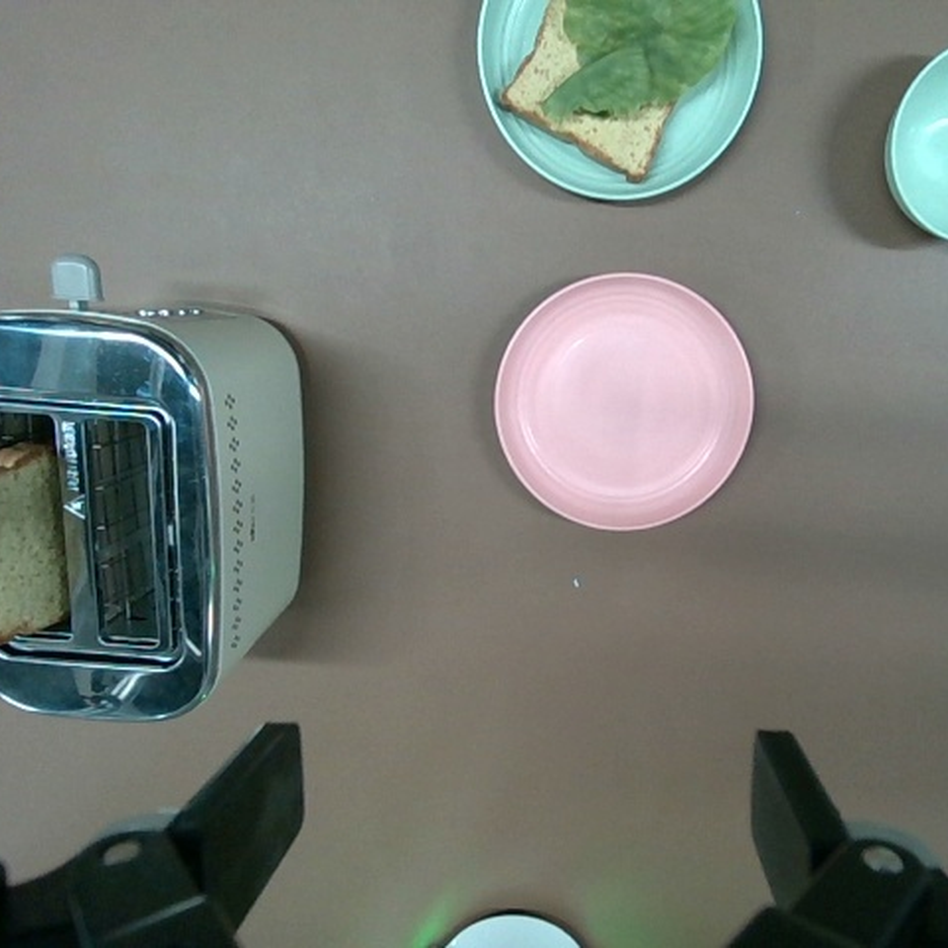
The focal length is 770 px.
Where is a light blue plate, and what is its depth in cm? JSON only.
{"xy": [710, 117], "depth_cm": 55.3}
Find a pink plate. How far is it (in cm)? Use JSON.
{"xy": [625, 395], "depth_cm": 61.0}
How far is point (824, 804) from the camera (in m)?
0.121
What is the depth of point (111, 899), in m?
0.094
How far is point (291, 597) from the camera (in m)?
0.610
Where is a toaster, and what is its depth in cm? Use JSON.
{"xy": [168, 405], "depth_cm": 42.9}
